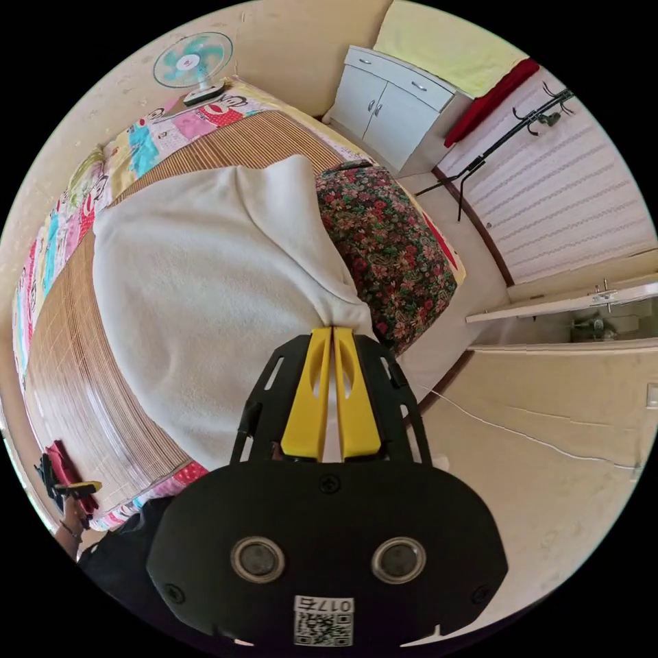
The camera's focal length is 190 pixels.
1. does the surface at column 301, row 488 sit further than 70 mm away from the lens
nope
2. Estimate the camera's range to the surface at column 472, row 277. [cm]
~114 cm
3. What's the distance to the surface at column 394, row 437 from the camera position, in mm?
~61 mm
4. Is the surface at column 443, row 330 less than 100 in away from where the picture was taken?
yep
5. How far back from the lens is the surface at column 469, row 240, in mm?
~1157 mm
